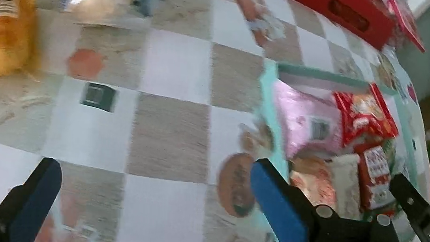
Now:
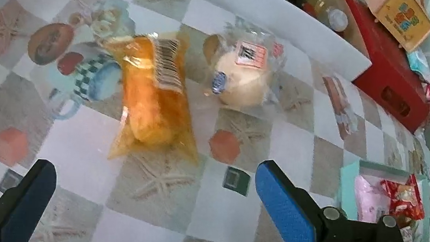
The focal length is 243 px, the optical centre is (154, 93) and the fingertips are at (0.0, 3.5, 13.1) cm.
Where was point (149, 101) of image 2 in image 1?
out of view
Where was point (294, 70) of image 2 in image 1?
out of view
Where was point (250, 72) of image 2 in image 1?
out of view
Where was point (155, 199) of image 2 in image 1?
[13, 123]
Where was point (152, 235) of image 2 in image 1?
[11, 157]
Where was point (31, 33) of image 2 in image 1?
out of view
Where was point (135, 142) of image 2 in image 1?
out of view
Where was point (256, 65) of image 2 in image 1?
out of view
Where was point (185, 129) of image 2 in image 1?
[24, 49]
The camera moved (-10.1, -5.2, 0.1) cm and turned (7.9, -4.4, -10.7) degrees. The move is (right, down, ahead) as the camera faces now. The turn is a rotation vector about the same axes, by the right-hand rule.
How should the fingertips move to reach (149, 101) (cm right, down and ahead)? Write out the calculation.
Match in image 1: out of view, so can't triangulate
Estimated depth ≈ 15.7 cm
Right of the camera = (x - centre x) × depth / focal length = (149 - 154) × 15.7 / 243 = -0.3 cm
Down from the camera = (y - centre y) × depth / focal length = (101 - 93) × 15.7 / 243 = 0.5 cm
From the fingertips = (right, down, depth) - fingertips = (-0.3, 0.5, 15.7) - (0.0, 3.5, 13.1) = (-0.3, -3.0, 2.6) cm
Between the fingers? no
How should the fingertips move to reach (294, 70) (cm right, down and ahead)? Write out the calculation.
Match in image 1: out of view, so can't triangulate
Estimated depth ≈ 26.8 cm
Right of the camera ≈ 17.7 cm
Down from the camera ≈ -2.9 cm
From the fingertips = (right, down, depth) - fingertips = (17.7, -2.9, 26.8) - (0.0, 3.5, 13.1) = (17.7, -6.4, 13.7) cm
Between the fingers? no
